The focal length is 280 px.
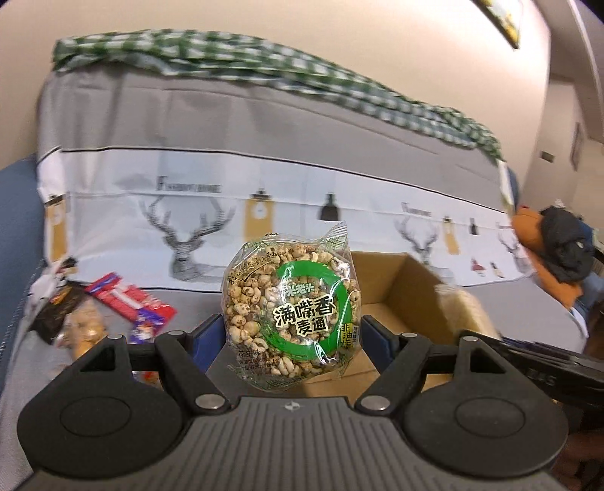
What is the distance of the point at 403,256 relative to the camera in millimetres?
453

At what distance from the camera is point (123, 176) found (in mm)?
464

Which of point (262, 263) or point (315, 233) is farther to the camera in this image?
point (315, 233)

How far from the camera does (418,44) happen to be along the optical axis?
76.2cm

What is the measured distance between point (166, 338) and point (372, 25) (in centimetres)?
103.6

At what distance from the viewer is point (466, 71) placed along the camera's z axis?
885mm

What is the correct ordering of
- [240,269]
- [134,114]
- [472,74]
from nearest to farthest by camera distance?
[240,269] → [134,114] → [472,74]

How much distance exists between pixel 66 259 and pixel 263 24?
764 millimetres

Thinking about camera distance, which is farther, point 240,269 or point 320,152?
point 320,152

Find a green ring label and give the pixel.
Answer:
[293, 306]

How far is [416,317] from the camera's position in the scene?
431mm

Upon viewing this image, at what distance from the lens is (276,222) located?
60.5cm

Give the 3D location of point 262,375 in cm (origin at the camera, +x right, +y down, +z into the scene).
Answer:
(-1.6, 6.3, 13.3)

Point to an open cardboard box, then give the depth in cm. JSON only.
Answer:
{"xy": [393, 280], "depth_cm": 47.4}

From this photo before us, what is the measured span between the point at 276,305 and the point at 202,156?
476 mm

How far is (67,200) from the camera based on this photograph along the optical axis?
14.75 inches

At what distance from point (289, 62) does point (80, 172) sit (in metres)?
0.52

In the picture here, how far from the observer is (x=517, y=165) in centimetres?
137.3

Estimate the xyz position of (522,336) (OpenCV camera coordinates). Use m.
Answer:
(0.595, 0.220, 0.527)
